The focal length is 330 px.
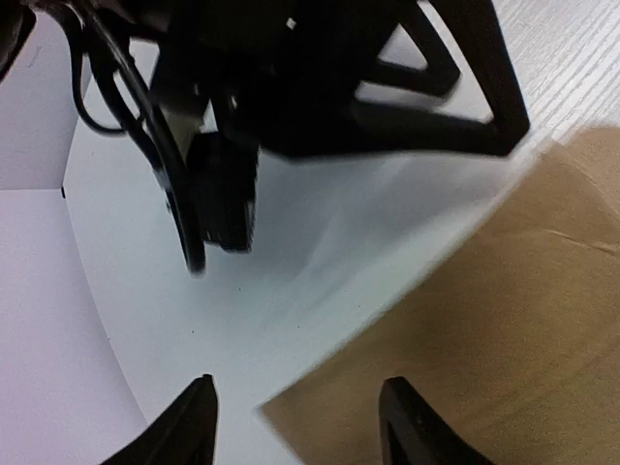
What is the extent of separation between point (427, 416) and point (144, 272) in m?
0.33

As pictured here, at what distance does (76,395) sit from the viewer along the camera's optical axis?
37.6 centimetres

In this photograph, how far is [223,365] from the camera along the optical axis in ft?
0.84

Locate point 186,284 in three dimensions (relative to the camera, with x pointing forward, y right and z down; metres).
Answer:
(0.281, -0.102, 0.051)

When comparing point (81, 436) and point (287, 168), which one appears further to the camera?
point (81, 436)

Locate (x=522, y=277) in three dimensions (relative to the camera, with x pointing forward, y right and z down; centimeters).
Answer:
(12.3, 9.9, 2.3)

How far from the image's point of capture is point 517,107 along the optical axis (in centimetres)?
8.0

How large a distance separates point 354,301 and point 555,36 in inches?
6.81

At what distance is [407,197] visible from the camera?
0.16 m

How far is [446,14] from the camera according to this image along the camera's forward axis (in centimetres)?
6.4

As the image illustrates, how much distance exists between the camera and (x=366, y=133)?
0.08 metres

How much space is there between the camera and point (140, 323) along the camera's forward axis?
0.36 metres

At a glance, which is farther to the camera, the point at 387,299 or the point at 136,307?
the point at 136,307

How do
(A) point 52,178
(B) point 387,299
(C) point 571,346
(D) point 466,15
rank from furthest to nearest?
(A) point 52,178 → (B) point 387,299 → (C) point 571,346 → (D) point 466,15

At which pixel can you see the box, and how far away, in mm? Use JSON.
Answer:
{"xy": [465, 339], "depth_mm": 140}

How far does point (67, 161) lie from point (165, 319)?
0.51 m

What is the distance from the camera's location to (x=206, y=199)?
124 millimetres

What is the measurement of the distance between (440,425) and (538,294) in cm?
9.1
